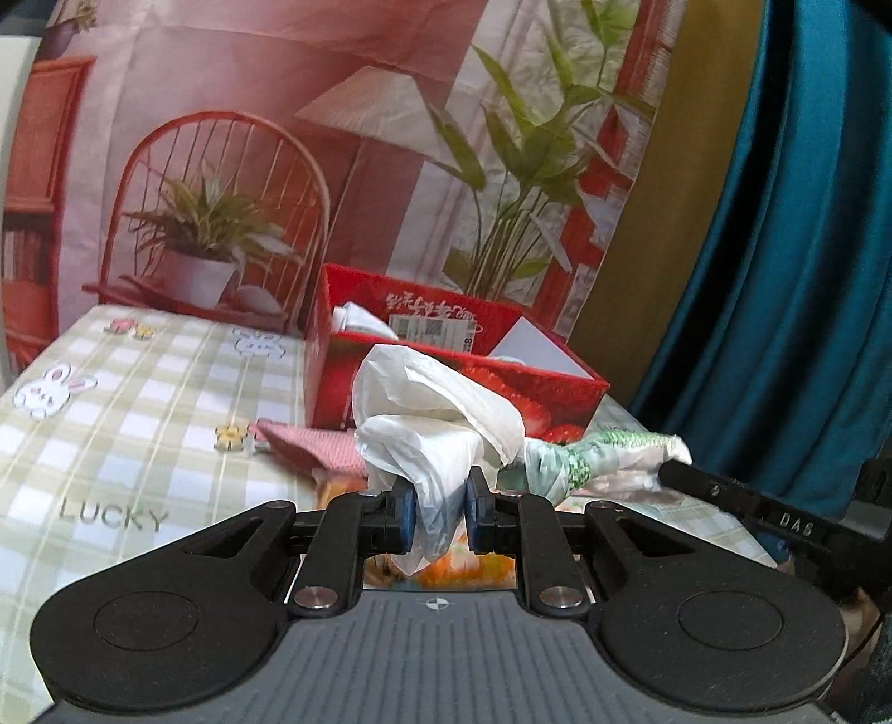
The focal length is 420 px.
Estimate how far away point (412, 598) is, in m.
0.061
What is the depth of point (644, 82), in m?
0.576
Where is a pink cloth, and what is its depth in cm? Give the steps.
Location: (308, 448)
Endpoints: (308, 475), (314, 429)
Span in the image = √((314 - 308)² + (475 - 429)²) = 46 px
True span ≈ 3.9 cm
Distance from the camera = focal length · true span / span in the image = 420 · 3.9 / 46 = 35.6 cm
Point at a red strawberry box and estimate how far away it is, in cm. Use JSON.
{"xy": [428, 318], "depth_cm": 57.5}
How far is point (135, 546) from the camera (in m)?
0.208
